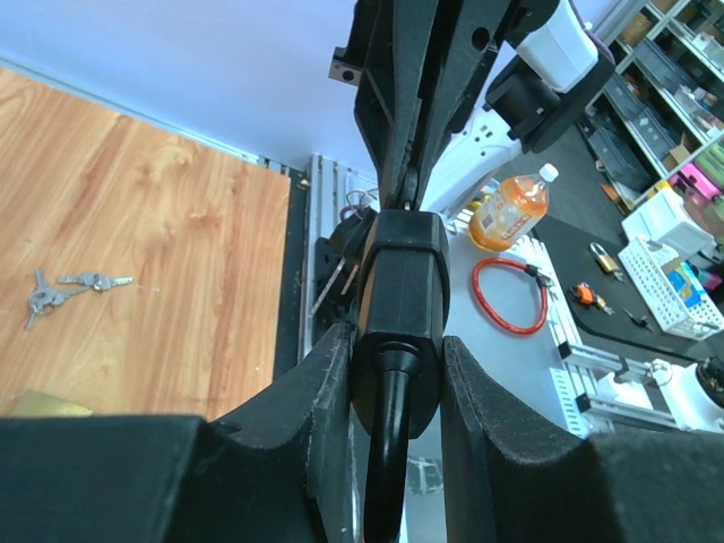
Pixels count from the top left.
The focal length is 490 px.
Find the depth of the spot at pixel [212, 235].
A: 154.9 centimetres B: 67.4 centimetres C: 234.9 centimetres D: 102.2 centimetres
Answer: B
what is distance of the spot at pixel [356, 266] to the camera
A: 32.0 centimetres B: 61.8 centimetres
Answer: B
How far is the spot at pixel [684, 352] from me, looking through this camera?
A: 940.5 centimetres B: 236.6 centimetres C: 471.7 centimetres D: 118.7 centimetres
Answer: D
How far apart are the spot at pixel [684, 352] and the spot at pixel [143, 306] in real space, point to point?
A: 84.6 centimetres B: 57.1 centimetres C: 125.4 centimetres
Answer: C
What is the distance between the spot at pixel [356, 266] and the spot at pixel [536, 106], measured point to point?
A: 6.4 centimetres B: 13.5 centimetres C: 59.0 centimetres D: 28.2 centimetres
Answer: D
